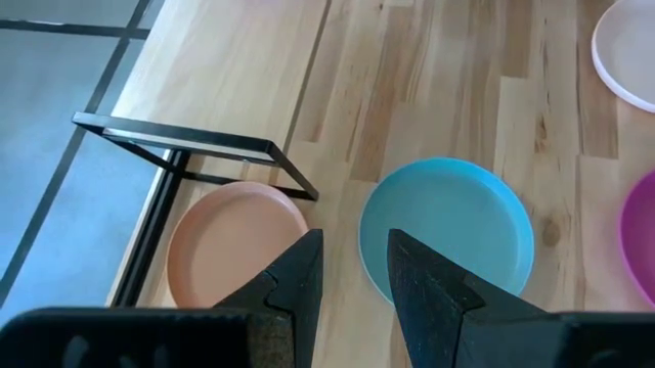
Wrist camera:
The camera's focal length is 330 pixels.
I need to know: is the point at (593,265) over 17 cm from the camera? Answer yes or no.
Yes.
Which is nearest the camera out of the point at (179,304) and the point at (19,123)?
The point at (179,304).
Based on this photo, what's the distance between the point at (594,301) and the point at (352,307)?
25.0 cm.
